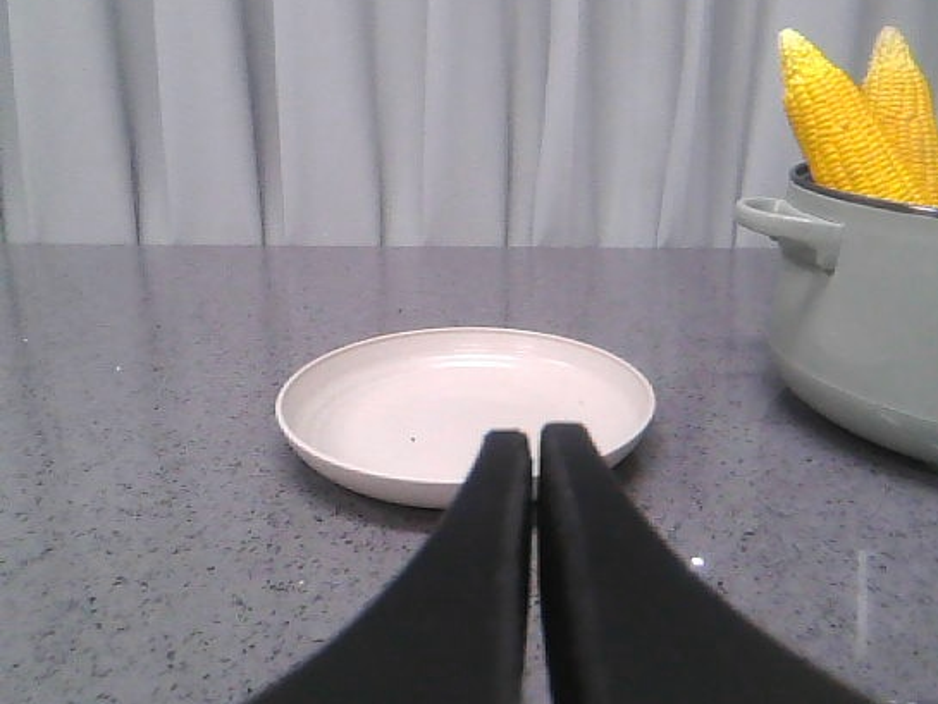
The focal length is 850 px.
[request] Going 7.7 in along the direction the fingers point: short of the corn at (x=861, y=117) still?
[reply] Yes.
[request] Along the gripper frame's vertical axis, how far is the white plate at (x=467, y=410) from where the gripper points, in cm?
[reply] The TCP, moving up or down in the gripper's frame to center on the white plate at (x=467, y=410), needs to go 17.7 cm down.
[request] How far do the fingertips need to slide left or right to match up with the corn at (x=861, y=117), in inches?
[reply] Roughly 7.3 in to the right for the corn at (x=861, y=117).
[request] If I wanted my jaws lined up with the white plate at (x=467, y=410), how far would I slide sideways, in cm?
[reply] 3.2 cm to the left, roughly.
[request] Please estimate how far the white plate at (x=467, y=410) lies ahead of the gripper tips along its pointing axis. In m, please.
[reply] 0.309 m forward.
